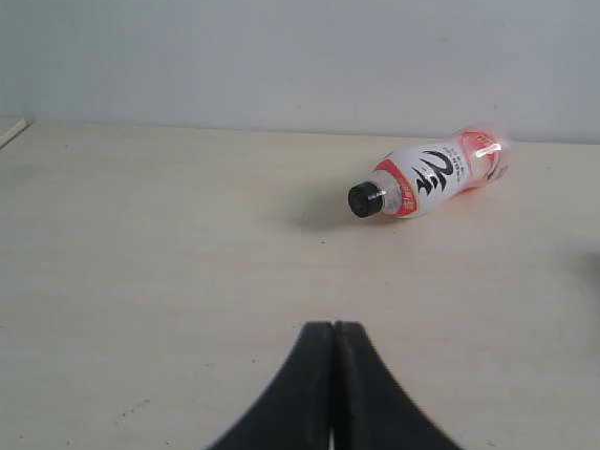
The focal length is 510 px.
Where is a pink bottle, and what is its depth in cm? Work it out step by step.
Position in the image: (434, 172)
Edge pixels: (417, 146), (438, 204)
Span in pixels = sqrt((438 - 417)^2 + (204 - 146)^2) = 62 px
Actual span ≈ 5.8 cm
Depth = focal length * actual span / span in pixels = 510 * 5.8 / 62 = 47.7 cm
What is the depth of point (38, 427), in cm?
30.5
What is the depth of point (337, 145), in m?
0.65
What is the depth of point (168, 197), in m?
0.53
